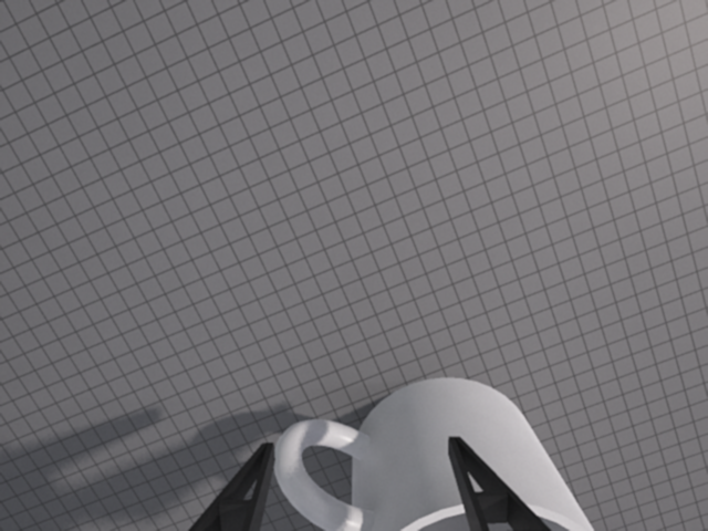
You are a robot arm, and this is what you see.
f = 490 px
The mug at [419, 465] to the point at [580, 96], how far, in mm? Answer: 149 mm
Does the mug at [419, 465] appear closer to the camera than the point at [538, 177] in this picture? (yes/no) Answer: yes
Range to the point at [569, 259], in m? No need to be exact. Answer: 0.20 m
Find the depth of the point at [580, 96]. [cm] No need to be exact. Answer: 19 cm
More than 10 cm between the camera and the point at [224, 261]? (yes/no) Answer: yes
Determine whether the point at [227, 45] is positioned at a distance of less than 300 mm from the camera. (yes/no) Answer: yes
